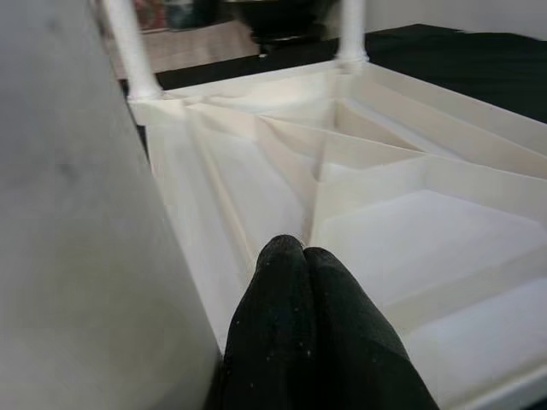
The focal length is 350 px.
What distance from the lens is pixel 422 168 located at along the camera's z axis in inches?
10.11

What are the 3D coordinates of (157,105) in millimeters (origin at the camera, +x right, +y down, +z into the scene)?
(-152, -127, 447)

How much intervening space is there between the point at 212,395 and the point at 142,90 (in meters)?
0.454

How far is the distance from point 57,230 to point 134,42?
0.428m

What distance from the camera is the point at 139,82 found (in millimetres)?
440

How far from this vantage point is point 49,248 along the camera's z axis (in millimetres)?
62

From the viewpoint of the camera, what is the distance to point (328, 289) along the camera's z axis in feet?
0.234

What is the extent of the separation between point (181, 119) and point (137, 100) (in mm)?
66

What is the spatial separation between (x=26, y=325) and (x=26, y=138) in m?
0.032

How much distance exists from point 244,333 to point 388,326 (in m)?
0.028

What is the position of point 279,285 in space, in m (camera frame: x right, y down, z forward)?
(0.001, 0.016, 0.070)

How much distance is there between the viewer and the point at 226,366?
0.193ft

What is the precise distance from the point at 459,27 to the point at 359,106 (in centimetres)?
52.5

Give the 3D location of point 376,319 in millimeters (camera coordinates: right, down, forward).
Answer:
(19, 22, 67)

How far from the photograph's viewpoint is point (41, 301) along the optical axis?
6.0cm

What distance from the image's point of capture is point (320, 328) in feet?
0.214

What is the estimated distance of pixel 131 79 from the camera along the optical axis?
43.6 cm

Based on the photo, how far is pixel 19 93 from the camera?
0.195 feet
